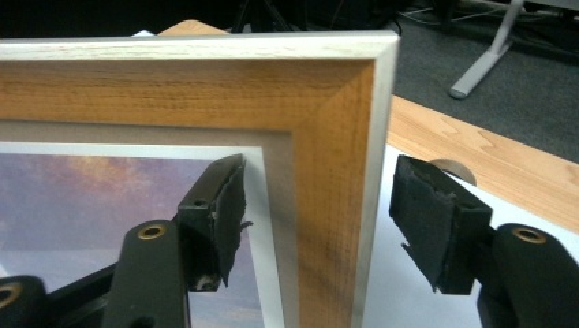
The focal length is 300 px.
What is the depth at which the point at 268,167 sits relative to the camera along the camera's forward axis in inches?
3.97

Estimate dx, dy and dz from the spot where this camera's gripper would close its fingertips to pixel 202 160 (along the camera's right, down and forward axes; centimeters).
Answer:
(-4.2, -0.8, 0.1)

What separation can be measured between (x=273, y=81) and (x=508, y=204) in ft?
0.815

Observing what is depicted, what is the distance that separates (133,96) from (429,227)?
10.1 centimetres

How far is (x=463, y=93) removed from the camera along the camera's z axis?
3.869 ft

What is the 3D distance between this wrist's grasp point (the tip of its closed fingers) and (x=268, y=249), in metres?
0.038

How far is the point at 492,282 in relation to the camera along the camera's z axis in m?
0.060

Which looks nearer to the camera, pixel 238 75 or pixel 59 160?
pixel 238 75

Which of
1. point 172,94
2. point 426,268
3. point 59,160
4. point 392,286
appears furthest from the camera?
point 392,286

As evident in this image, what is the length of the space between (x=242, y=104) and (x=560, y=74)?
5.428ft

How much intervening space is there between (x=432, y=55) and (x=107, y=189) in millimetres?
1583

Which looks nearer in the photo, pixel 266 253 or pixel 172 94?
pixel 172 94

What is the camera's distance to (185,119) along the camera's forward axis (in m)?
0.105

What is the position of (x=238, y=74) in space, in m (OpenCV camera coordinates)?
(-0.015, -0.027, 0.090)

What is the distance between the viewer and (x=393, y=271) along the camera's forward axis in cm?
21.9

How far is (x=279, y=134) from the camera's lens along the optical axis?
10.0 cm

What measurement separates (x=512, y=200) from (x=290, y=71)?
27.4 centimetres

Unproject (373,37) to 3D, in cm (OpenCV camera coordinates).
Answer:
(2.2, -3.2, 7.6)

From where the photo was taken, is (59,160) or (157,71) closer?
(157,71)

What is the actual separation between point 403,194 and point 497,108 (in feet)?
4.384

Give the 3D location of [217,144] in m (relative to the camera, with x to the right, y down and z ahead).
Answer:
(-0.023, -0.006, 0.096)

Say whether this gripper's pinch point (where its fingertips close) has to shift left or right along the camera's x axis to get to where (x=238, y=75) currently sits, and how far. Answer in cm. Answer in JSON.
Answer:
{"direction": "left", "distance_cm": 2.4}

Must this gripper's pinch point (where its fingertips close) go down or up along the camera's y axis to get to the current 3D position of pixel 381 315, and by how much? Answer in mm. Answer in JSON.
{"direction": "down", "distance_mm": 97}

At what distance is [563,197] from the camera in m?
0.261

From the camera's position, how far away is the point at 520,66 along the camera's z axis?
4.241 feet

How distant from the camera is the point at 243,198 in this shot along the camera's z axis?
0.303 feet

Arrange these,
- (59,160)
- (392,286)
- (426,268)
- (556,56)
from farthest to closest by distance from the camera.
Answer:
(556,56)
(392,286)
(59,160)
(426,268)
